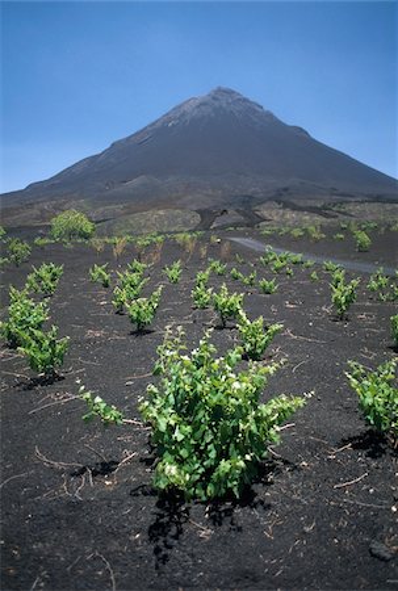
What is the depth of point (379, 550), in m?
2.73
